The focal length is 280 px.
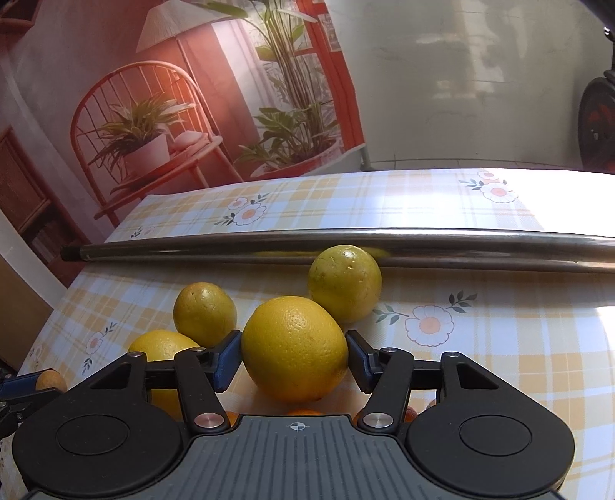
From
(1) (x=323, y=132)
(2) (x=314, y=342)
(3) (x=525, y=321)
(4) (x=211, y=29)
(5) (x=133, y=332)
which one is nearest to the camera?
(2) (x=314, y=342)

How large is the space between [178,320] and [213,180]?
0.752 m

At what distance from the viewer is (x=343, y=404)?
5.78 inches

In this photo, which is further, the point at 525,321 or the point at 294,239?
the point at 294,239

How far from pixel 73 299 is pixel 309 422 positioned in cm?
43.7

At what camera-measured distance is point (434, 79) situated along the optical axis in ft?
2.798

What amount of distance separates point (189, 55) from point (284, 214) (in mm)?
676

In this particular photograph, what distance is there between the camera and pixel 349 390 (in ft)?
0.497

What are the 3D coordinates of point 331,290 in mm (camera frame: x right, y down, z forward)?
(21, 12, 163)

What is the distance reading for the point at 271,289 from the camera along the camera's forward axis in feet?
0.745

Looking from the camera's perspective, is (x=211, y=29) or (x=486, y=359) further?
(x=211, y=29)

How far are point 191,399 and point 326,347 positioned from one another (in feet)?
0.207

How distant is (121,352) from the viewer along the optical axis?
0.232m

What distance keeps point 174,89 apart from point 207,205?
1.767 feet

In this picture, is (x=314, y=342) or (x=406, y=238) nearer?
(x=314, y=342)

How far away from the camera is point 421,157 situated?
44.54 inches

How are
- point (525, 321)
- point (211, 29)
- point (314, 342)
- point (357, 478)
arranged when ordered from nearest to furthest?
point (357, 478)
point (314, 342)
point (525, 321)
point (211, 29)

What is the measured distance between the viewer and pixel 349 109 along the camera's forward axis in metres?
0.891

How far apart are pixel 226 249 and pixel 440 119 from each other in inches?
45.58

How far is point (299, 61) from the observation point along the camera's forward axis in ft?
2.400

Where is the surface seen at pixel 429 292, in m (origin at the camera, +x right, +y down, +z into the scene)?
(0.090, 0.015, 0.176)

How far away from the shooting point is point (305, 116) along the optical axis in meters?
0.850

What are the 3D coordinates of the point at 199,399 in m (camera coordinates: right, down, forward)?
(-0.024, 0.034, 0.066)
